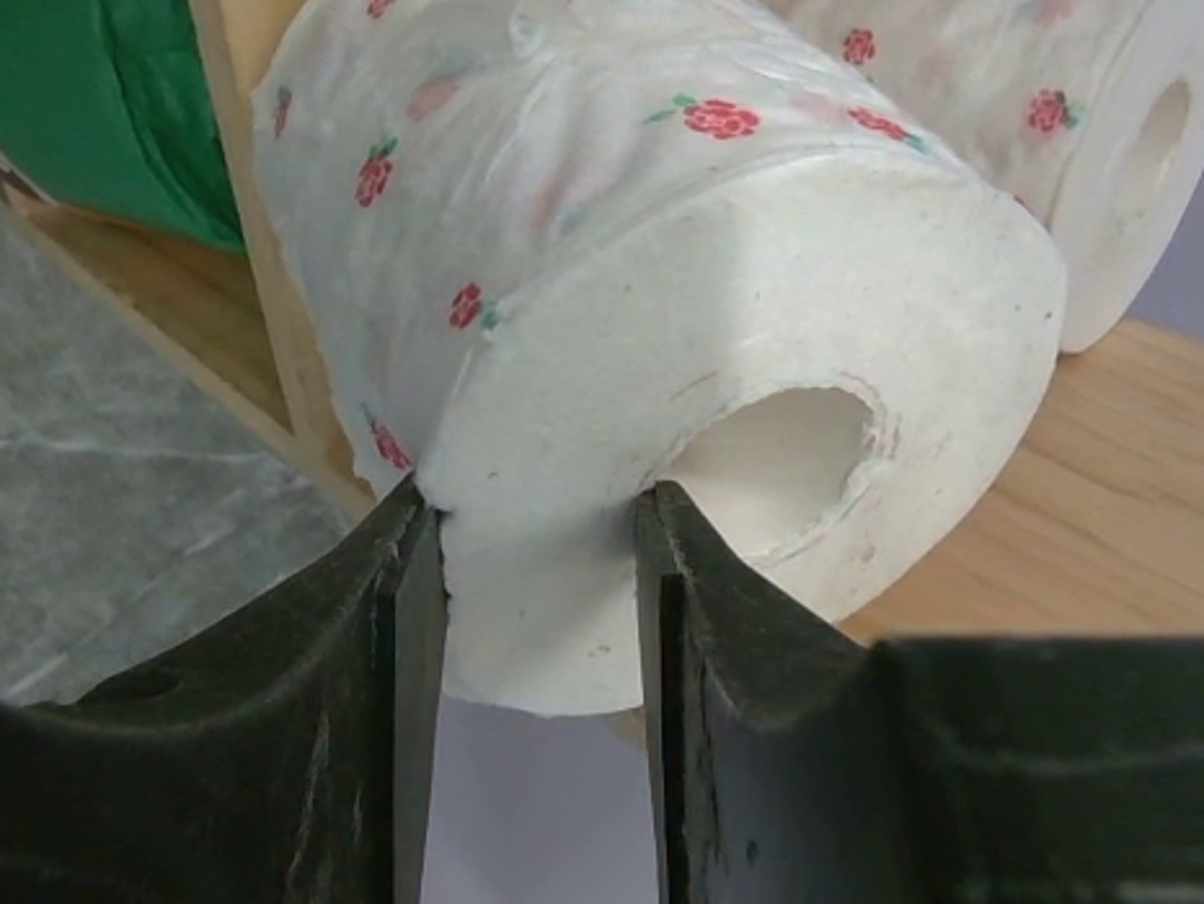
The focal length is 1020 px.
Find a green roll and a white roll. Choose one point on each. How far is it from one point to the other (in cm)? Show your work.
Green roll: at (45, 21), depth ~ 27.4 cm
White roll: at (613, 241), depth ~ 11.6 cm
Gap across the image ~ 17.1 cm
Depth gap = 27.4 - 11.6 = 15.8 cm
Total distance = sqrt(gap across the image**2 + depth gap**2) = sqrt(17.1**2 + 15.8**2) = 23.3 cm
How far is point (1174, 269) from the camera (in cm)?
46.0
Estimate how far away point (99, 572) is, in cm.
53.9
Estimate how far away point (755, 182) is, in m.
0.117
